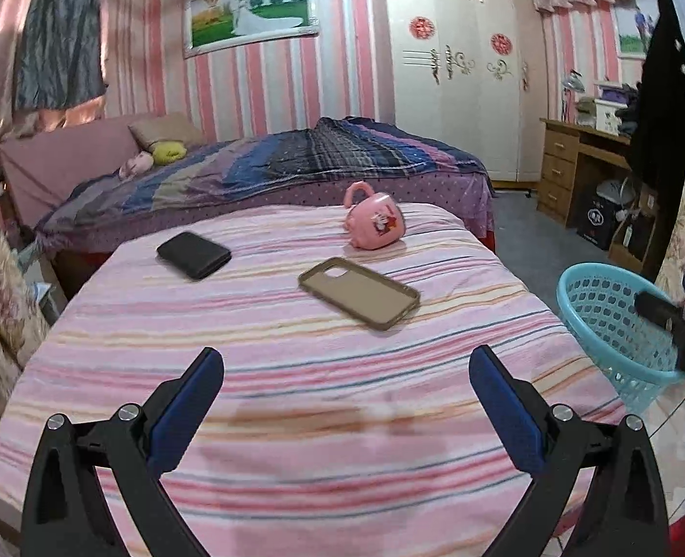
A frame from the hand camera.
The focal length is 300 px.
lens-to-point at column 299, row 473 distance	0.18m
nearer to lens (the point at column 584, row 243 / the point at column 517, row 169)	the point at column 584, row 243
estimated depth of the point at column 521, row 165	2.32m
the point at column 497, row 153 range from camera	2.27m
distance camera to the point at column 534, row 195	2.27m
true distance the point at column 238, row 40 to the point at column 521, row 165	2.94m
